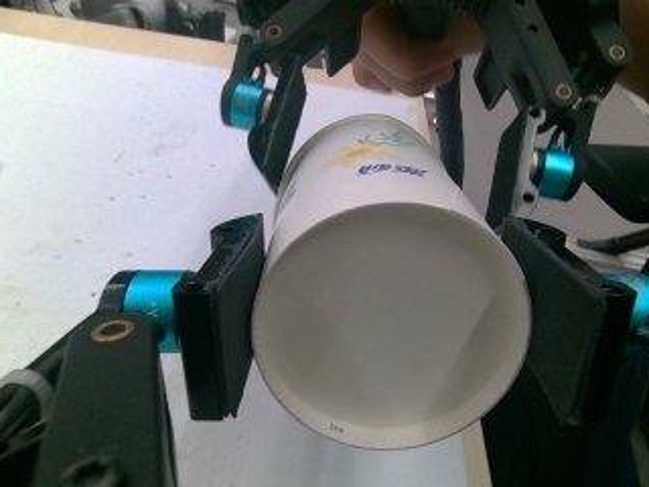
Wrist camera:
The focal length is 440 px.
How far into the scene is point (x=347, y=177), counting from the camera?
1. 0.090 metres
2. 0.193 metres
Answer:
1
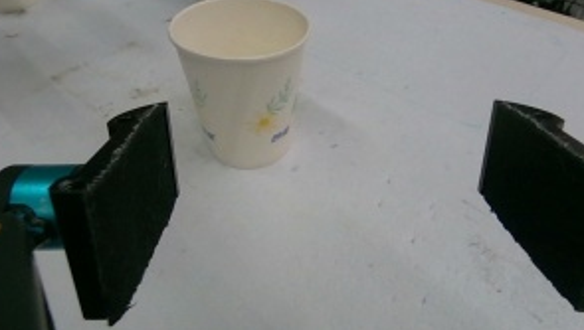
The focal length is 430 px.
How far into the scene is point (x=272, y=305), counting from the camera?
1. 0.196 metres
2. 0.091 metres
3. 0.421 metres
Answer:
1
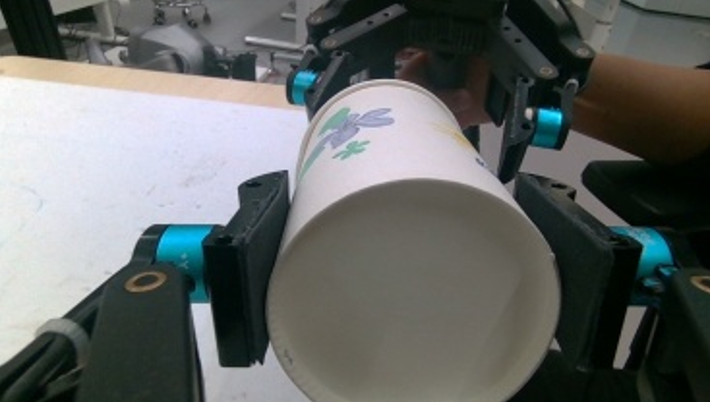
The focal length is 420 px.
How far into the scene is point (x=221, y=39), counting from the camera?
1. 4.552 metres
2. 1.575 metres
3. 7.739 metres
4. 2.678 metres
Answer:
4
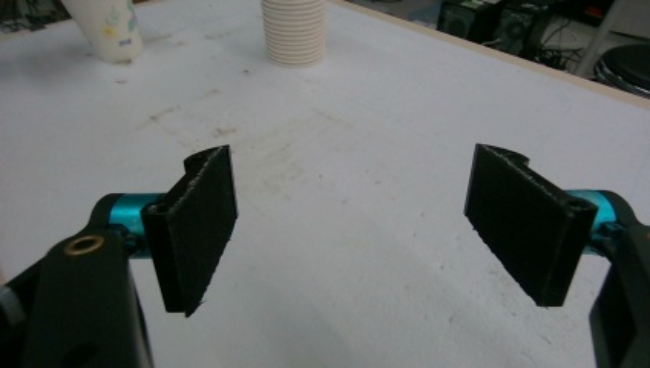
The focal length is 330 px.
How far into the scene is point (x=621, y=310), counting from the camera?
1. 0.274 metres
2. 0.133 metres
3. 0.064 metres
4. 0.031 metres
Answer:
3
